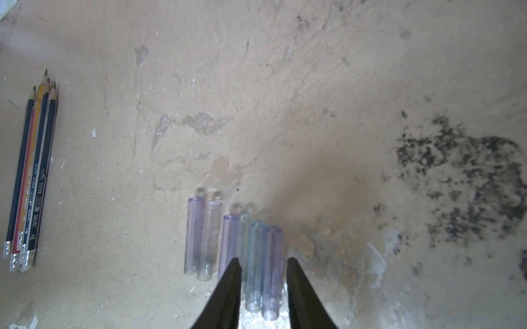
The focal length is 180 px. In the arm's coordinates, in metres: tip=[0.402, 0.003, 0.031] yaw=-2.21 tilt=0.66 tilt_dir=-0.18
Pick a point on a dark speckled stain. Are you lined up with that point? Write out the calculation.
Dark speckled stain: at (478, 203)
Going straight down, the gripper lands at: (272, 257)
Gap right in the picture ≈ 0.098 m
Gap up in the picture ≈ 0.032 m
Picture right, in the arm's axes = (cos(yaw), sin(yaw)) = (cos(-2.21), sin(-2.21)) = (-0.597, -0.803)
Picture up, in the arm's axes = (-sin(yaw), cos(yaw)) = (0.803, -0.597)
Move = gap right * picture right + gap up * picture up = 0.098 * (-0.597, -0.803) + 0.032 * (0.803, -0.597) = (-0.033, -0.098) m
New position = tip + move = (0.402, 0.003) + (-0.033, -0.098) = (0.369, -0.095) m
Length of the move = sqrt((-0.033)^2 + (-0.098)^2) = 0.103 m
Lined up (within 0.02 m)? 0.103 >= 0.02, so no
